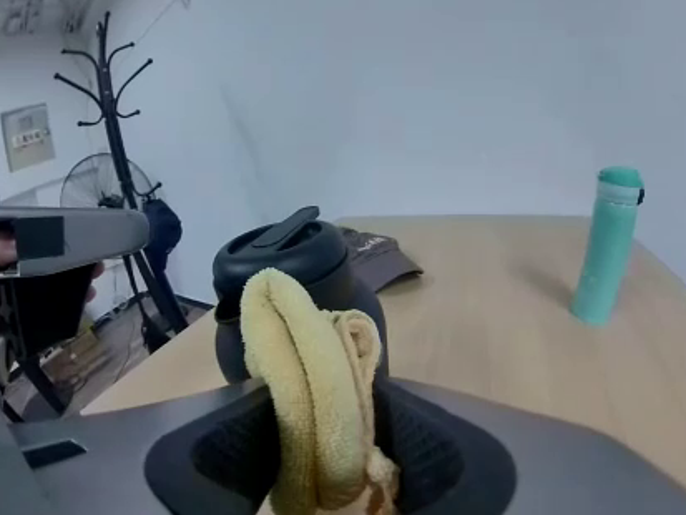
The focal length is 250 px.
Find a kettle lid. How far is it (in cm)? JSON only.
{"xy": [304, 248], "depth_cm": 14.4}
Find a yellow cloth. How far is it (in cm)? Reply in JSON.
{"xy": [316, 359], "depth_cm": 8.9}
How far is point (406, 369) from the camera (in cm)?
30.7
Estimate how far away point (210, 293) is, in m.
1.978
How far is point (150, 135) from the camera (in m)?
1.567
